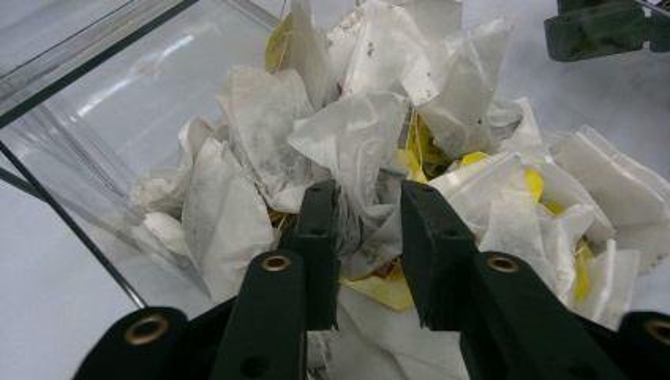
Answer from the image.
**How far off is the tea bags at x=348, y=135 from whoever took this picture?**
Roughly 9.1 centimetres.

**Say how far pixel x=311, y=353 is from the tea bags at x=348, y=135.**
Straight line: 6.3 centimetres.

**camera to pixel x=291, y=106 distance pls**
13.0 centimetres, roughly.

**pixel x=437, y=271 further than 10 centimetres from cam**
Nope

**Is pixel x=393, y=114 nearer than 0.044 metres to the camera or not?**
Nope

